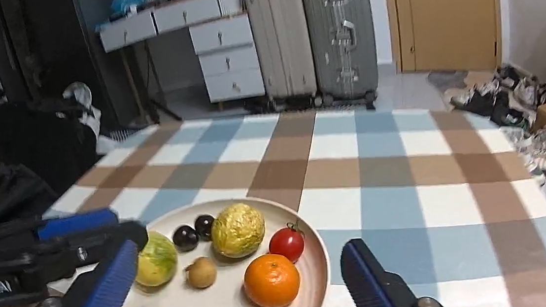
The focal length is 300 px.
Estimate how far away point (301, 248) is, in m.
0.237
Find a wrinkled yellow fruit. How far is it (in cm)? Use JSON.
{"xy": [237, 228], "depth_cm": 24.6}
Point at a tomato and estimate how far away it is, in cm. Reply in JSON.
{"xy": [287, 241], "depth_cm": 23.6}
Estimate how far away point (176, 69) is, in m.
2.214
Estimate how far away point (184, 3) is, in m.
1.539
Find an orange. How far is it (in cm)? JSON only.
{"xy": [270, 277], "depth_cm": 20.2}
